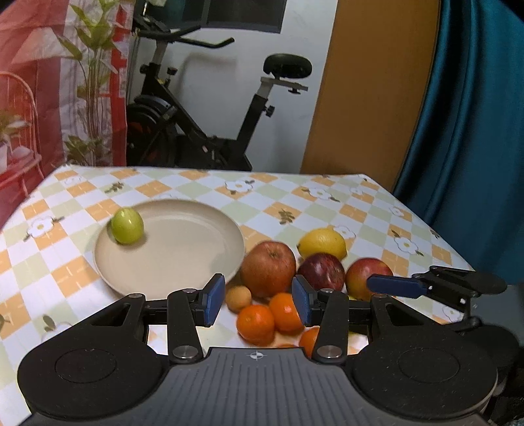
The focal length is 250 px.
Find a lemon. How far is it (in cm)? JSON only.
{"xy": [323, 240], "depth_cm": 30.0}
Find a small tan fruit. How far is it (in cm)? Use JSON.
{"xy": [239, 296], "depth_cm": 24.3}
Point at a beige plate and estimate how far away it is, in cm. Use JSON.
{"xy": [190, 242], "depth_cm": 32.3}
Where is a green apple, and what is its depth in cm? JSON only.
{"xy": [126, 222], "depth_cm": 27.8}
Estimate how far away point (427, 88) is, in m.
0.509
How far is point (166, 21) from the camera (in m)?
1.119
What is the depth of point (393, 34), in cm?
45.5
